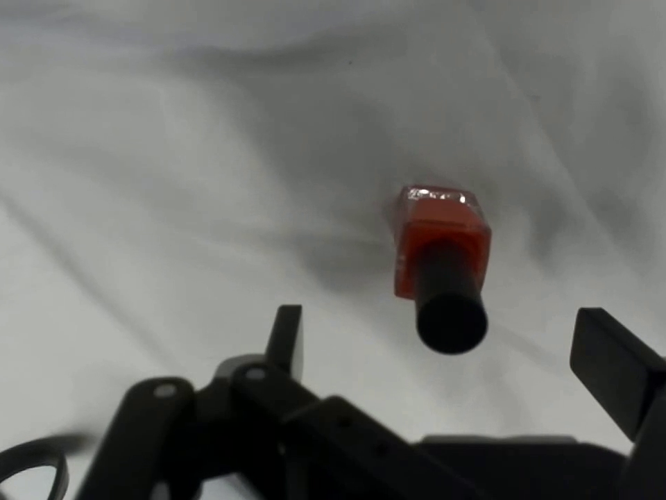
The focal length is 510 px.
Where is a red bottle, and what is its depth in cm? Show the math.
Location: (441, 228)
Edge pixels: (396, 267), (485, 271)
Apparent size = √((485 − 396)² + (271 − 267)²) = 89 px
True size ≈ 2.7 cm
Depth = focal length × true size / apparent size = 510 × 2.7 / 89 = 15.5 cm
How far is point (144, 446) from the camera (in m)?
0.09
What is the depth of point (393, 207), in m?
0.20
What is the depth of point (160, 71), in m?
0.18
